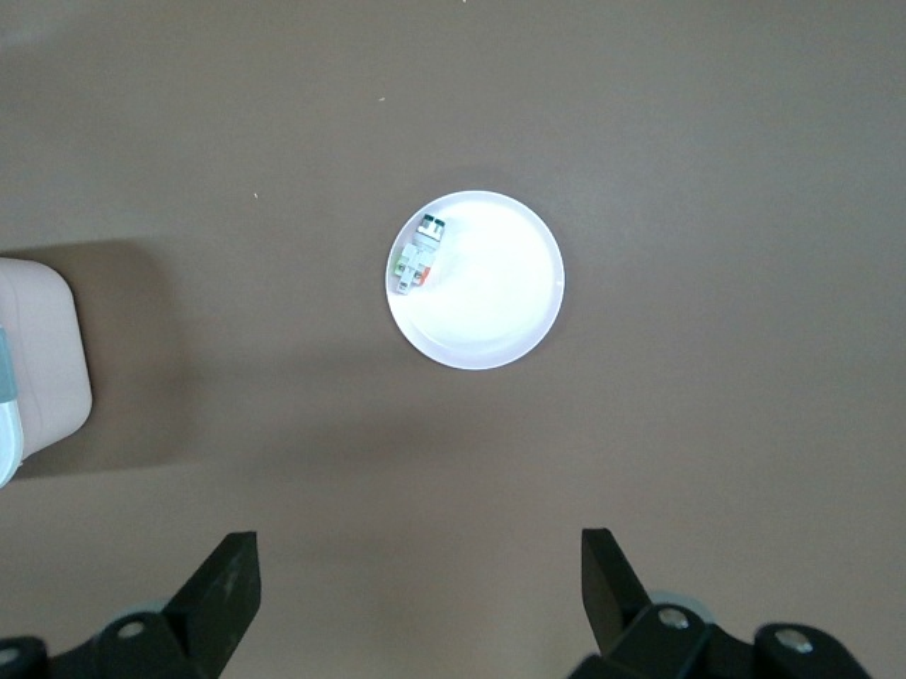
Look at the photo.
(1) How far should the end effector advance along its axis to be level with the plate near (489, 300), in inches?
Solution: I'd say 16.8in.
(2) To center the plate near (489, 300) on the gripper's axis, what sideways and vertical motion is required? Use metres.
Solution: You'd move 0.050m right and 0.054m up.
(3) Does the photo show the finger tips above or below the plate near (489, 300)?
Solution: The finger tips appear below the plate near (489, 300) in the photo.
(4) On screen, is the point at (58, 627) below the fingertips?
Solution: Yes.
